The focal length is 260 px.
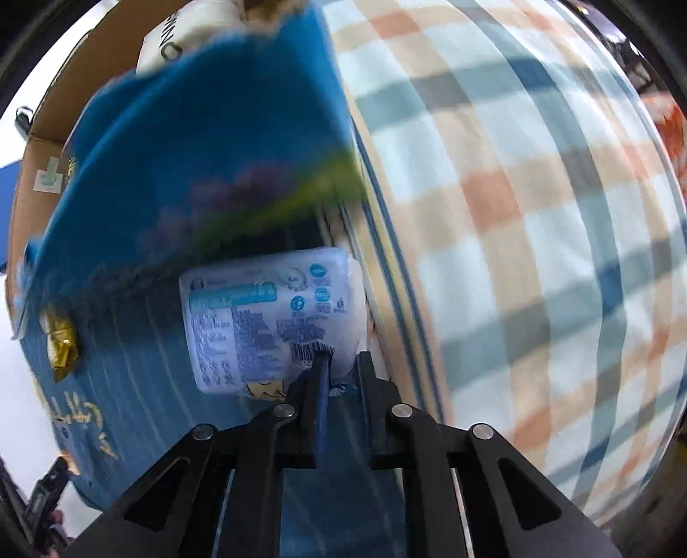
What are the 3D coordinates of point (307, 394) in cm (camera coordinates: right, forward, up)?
(-1.3, 8.4, -3.6)

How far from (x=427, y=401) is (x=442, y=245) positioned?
3.17 inches

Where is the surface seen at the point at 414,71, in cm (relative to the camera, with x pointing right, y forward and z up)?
(4.1, 11.1, 12.9)

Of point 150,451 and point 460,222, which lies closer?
point 460,222

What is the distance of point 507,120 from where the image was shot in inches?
4.16

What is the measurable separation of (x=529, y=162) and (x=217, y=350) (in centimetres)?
18.8

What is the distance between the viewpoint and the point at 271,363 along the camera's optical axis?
109 mm

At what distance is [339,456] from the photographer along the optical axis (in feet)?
0.446

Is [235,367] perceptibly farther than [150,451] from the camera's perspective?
No

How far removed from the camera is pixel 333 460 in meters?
0.137

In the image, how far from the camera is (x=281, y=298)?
10.7cm

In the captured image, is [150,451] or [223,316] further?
[150,451]

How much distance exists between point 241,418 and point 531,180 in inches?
8.62

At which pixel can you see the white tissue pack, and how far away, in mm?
(266, 318), 108 mm

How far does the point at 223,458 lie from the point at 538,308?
0.502 ft

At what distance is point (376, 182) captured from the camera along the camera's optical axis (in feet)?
0.404

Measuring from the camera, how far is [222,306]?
0.109 m

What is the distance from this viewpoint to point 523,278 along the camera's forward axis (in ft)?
0.370
